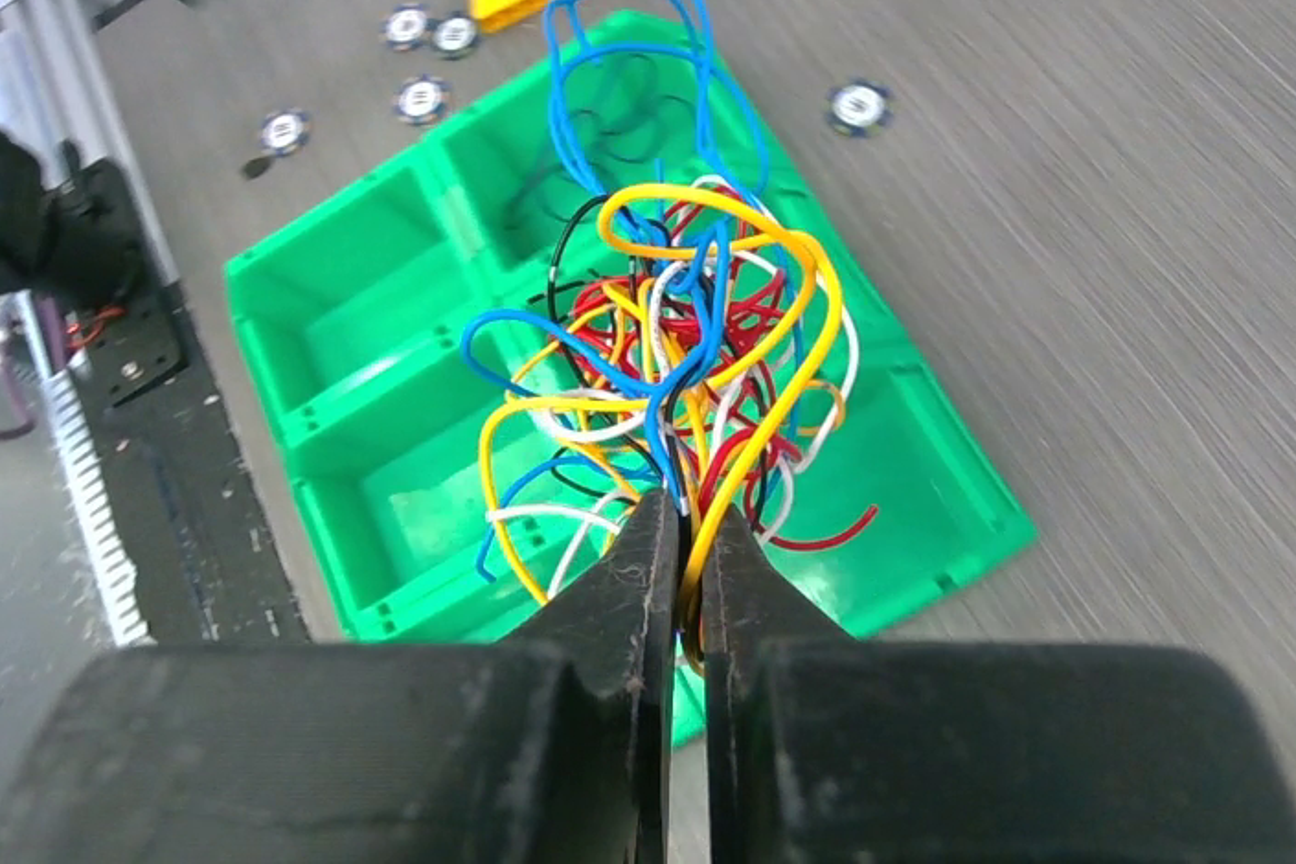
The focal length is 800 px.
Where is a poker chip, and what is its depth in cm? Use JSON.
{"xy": [855, 102], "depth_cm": 49.5}
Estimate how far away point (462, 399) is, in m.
0.476
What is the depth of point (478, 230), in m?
0.438
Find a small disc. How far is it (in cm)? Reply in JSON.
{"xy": [407, 26], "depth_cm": 58.5}
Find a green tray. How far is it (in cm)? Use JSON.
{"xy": [418, 252], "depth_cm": 52.8}
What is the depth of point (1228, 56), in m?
0.455
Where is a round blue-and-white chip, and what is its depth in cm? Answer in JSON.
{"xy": [287, 124], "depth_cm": 58.8}
